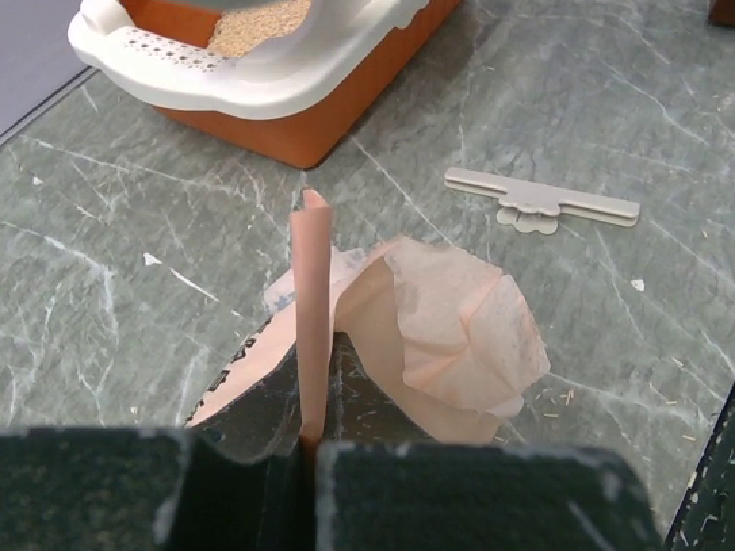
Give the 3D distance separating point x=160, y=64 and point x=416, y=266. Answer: 31.0 centimetres
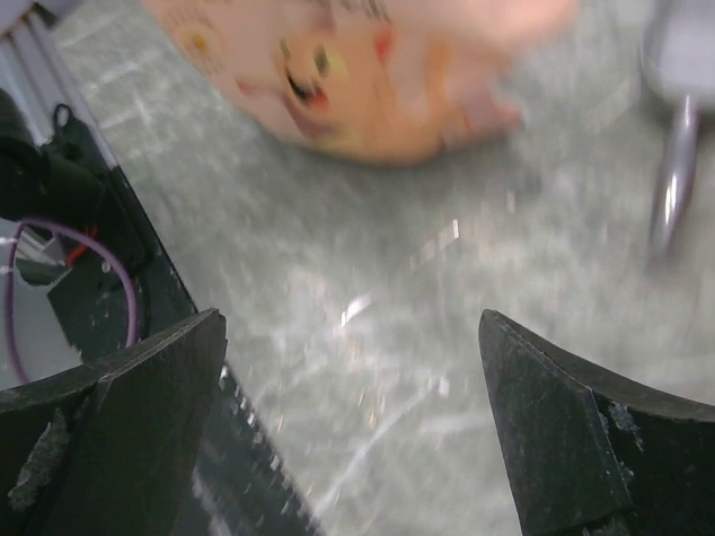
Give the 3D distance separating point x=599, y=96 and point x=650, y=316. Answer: 16.3 centimetres
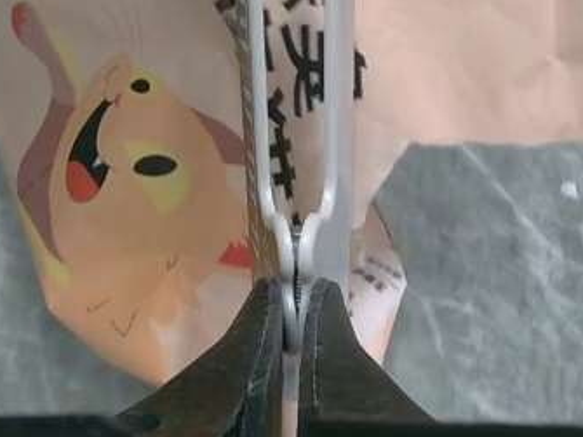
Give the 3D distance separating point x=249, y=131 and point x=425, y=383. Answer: 20.7 centimetres
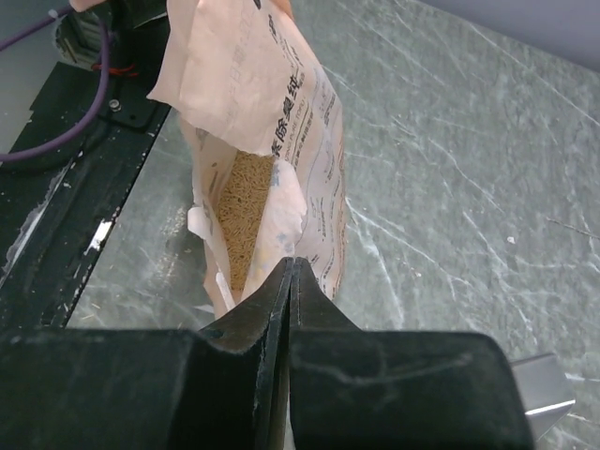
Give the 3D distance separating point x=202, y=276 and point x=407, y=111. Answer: 32.6 centimetres
